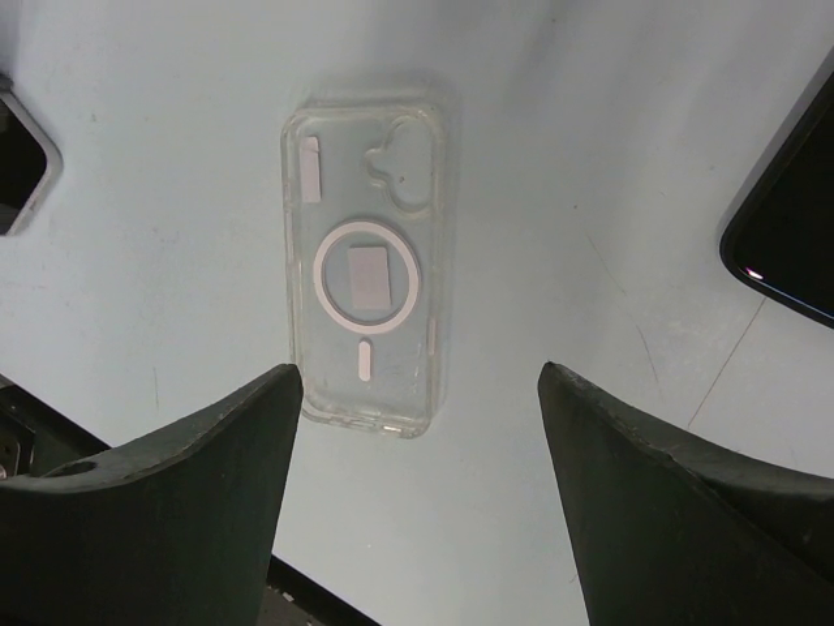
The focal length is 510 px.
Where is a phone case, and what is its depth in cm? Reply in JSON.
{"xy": [368, 300], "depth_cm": 25.1}
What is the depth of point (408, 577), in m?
0.280
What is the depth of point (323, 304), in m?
0.259
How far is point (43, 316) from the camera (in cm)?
32.7
